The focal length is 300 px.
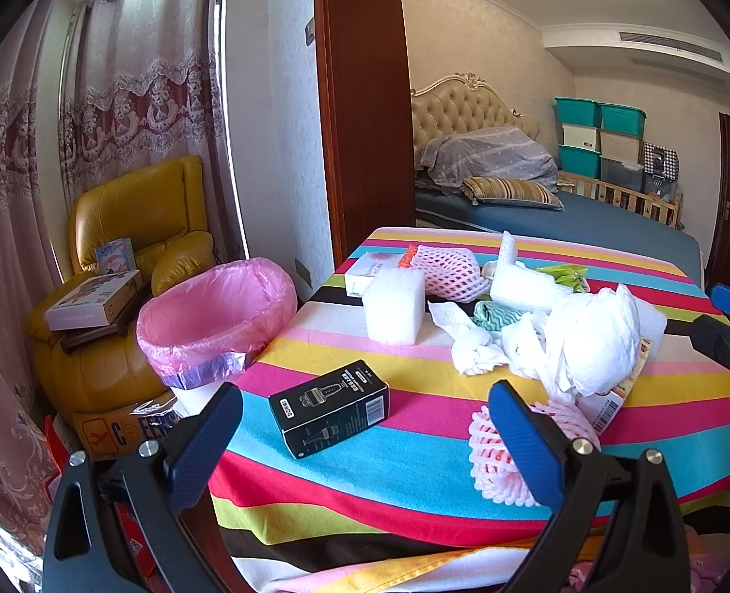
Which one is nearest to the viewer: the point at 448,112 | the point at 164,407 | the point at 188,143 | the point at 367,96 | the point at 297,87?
the point at 367,96

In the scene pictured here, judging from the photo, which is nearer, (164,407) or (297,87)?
(164,407)

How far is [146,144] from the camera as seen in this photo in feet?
4.01

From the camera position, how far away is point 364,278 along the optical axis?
39.3 cm

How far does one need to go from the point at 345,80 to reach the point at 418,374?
766 millimetres

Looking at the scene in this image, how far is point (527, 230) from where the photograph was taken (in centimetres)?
118.7

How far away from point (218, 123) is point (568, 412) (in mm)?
1817

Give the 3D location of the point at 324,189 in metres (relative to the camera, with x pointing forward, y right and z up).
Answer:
(0.899, -0.128, 0.338)

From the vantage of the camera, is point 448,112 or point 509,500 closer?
point 509,500

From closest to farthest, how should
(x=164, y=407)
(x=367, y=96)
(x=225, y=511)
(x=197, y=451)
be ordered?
(x=197, y=451) < (x=225, y=511) < (x=367, y=96) < (x=164, y=407)

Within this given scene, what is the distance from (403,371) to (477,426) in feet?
0.37

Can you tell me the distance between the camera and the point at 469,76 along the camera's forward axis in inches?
77.29

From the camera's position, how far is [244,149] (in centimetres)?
134.3

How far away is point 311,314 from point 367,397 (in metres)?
0.20

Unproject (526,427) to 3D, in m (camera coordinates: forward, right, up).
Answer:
(0.078, 0.051, -0.041)

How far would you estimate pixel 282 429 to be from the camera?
18.7cm

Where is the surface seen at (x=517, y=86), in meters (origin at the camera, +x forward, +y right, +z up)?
(2.288, 1.616, 2.244)

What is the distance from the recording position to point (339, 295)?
0.43 metres

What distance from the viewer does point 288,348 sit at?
327 mm

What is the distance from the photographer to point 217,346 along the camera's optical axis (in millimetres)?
292

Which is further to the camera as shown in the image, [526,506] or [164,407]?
[164,407]

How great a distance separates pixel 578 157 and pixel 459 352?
12.523ft

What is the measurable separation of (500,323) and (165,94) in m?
1.94
